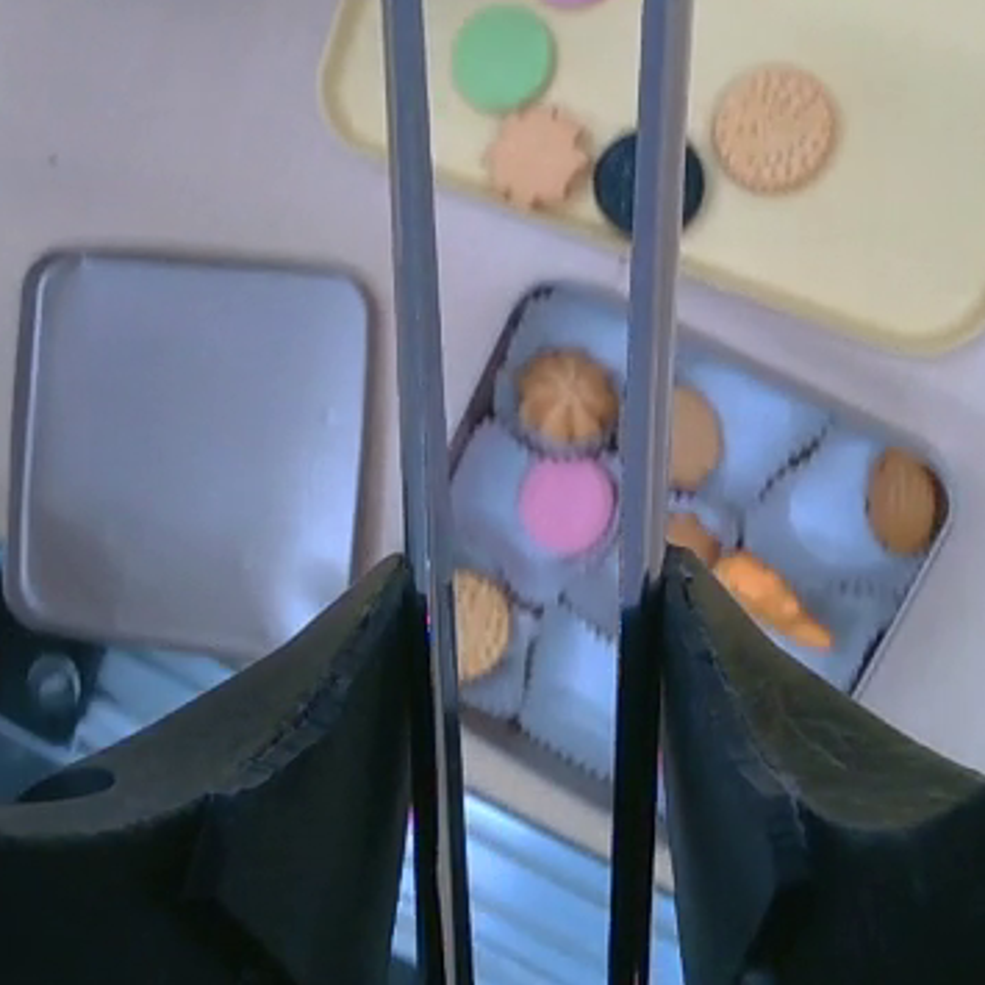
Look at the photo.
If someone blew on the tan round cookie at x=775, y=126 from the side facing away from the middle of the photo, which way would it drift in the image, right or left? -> Left
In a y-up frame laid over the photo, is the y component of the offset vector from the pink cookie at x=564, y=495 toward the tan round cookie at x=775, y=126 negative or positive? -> Positive
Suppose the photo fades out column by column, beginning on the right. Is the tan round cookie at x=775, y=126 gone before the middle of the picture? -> Yes
